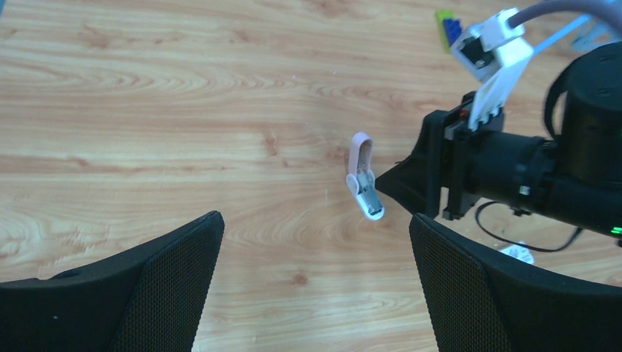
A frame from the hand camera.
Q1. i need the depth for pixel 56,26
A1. 39.6 cm.

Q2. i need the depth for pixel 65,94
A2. 36.7 cm.

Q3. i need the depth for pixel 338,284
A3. 36.1 cm.

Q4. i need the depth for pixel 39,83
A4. 36.4 cm.

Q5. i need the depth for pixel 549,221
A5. 46.8 cm.

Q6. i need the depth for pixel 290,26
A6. 49.2 cm.

